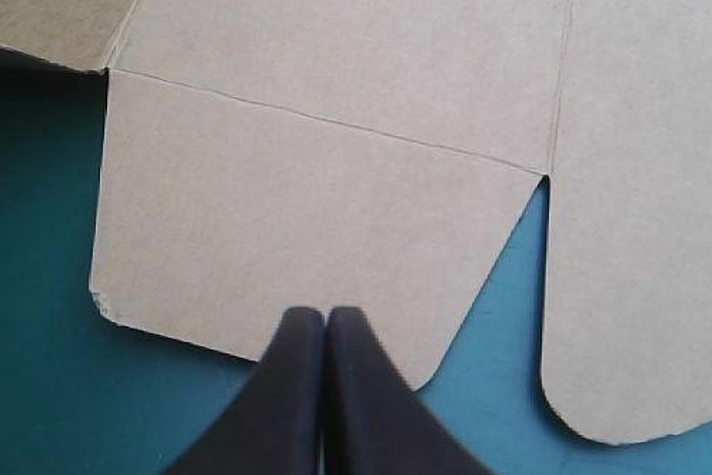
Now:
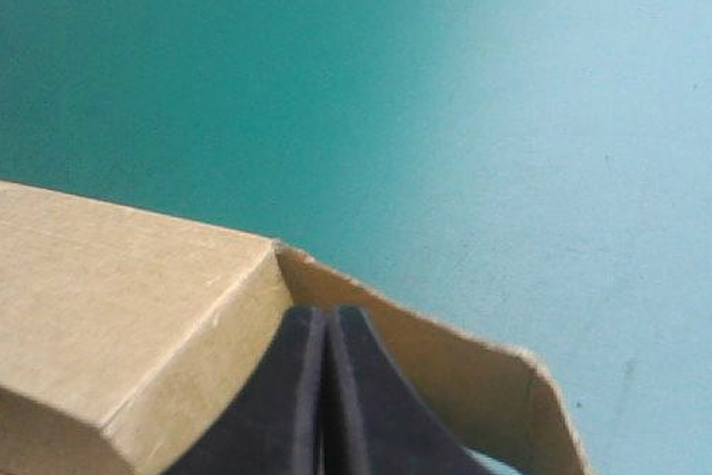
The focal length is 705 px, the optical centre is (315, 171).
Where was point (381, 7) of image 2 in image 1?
out of view
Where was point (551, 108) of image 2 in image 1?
out of view
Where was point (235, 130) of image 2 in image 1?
out of view
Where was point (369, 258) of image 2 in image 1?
out of view
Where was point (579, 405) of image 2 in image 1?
out of view
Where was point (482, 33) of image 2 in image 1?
out of view
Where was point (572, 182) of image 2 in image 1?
out of view
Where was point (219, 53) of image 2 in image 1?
out of view
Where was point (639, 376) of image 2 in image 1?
out of view
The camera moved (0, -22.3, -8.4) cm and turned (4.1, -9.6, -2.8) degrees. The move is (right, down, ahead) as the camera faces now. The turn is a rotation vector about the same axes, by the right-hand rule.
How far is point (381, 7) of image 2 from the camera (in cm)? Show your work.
In image 1: out of view, so can't triangulate
Depth ≈ 59.5 cm
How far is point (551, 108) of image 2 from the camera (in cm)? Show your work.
In image 1: out of view, so can't triangulate
Depth ≈ 51.4 cm
